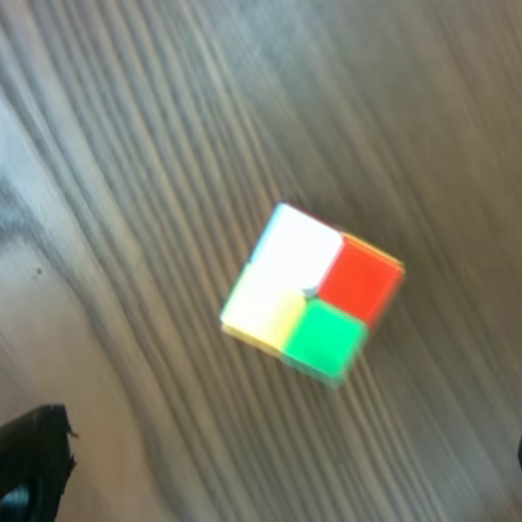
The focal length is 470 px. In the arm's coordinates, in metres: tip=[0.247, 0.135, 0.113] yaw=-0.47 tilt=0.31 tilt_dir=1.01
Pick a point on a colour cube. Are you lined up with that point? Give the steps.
Colour cube: at (315, 289)
Spot straight below the gripper: (289, 324)
Gap right in the picture ≈ 0.010 m
Gap up in the picture ≈ 0.014 m
Picture right, in the arm's axes = (cos(yaw), sin(yaw)) = (cos(-0.47), sin(-0.47)) = (0.892, -0.453)
Picture up, in the arm's axes = (-sin(yaw), cos(yaw)) = (0.453, 0.892)
Move = gap right × picture right + gap up × picture up = 0.010 × (0.892, -0.453) + 0.014 × (0.453, 0.892) = (0.015, 0.008) m
Goal = tip + move = (0.247, 0.135) + (0.015, 0.008) = (0.262, 0.143) m
Length of the move = √(0.015² + 0.008²) = 0.017 m
Lined up (within 0.02 m)? 0.017 < 0.02, so yes
